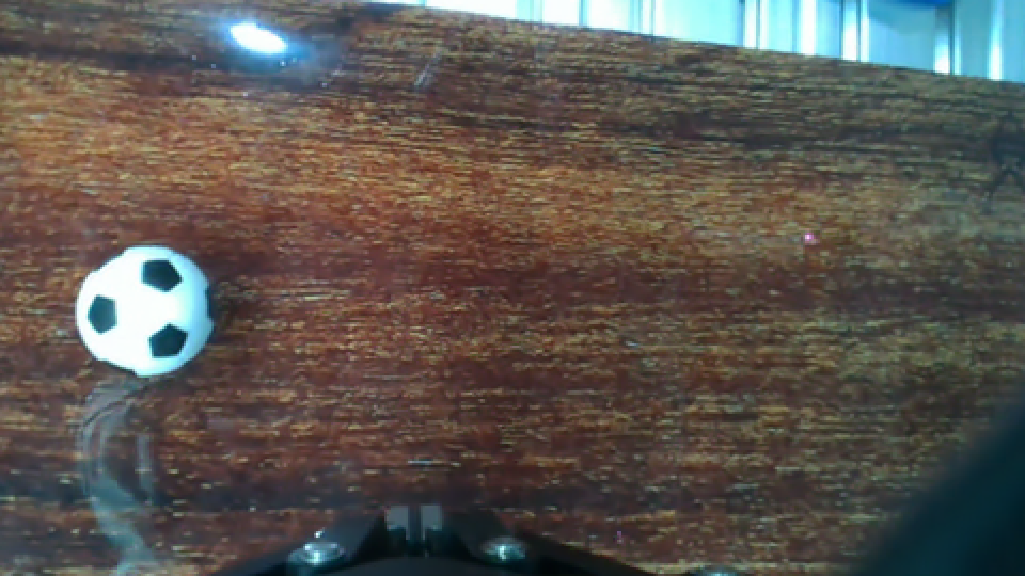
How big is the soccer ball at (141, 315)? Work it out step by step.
Real size ≈ 3.4 cm
Edges: (91, 349), (203, 275)
Apparent size = √((203 − 91)² + (349 − 275)²) = 134 px
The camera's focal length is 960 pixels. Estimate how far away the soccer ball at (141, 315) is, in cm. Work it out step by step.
Depth = focal length × real size / apparent size = 960 × 3.4 / 134 = 24.4 cm
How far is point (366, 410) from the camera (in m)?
0.30
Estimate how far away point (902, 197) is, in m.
0.34
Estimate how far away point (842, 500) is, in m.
0.33
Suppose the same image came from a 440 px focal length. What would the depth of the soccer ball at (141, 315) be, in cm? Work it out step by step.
Depth = focal length × real size / apparent size = 440 × 3.4 / 134 = 11.2 cm
